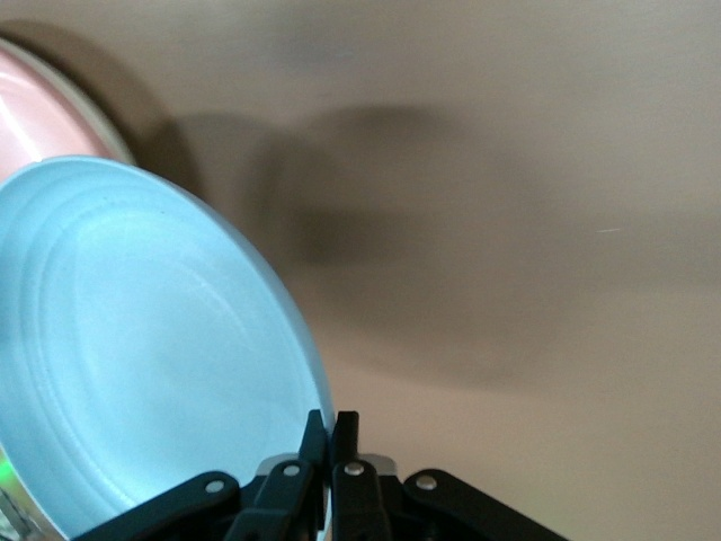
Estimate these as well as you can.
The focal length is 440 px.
Find the pink plate and give the pixel. Write 'null' for anything that's not in the picture.
(46, 113)
Straight-line distance, point (664, 215) to point (683, 134) in mm?
42
what depth is point (386, 100) at
Use mm.
231
Depth to the blue plate at (136, 348), please. Use mm. Write 'null' for anything that's not in the picture.
209
